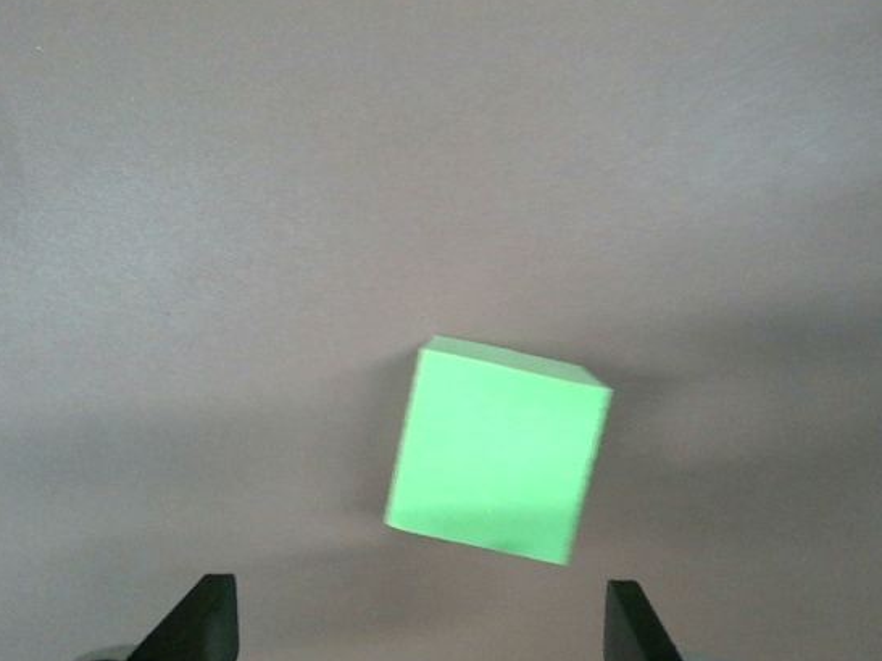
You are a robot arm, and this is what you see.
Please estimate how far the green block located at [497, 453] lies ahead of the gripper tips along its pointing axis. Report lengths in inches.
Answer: 1.5 in.
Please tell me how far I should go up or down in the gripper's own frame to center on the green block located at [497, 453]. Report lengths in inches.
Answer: 1.3 in up.
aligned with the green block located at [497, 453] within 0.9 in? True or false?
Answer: False.
